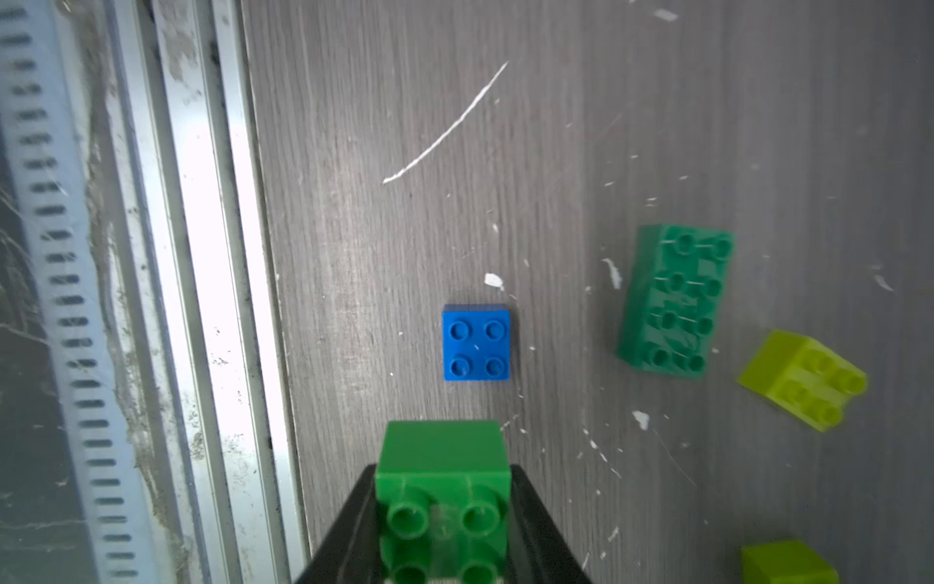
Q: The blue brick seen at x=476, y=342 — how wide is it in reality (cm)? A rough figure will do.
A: 3
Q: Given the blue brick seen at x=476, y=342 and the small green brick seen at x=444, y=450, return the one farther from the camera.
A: blue brick
